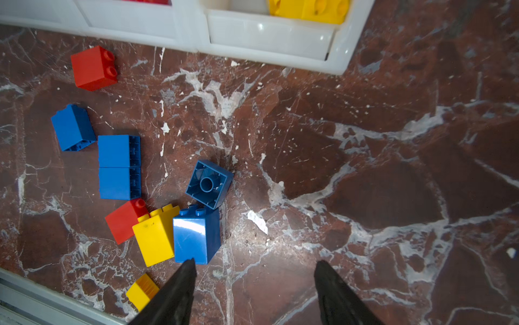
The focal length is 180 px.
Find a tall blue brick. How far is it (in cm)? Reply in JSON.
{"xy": [197, 241], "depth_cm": 16.0}
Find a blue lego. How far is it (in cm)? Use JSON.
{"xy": [71, 122], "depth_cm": 20.0}
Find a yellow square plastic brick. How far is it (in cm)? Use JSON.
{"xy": [154, 228], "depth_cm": 16.8}
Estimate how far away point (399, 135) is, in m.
0.155
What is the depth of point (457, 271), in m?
0.151
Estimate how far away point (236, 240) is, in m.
0.187
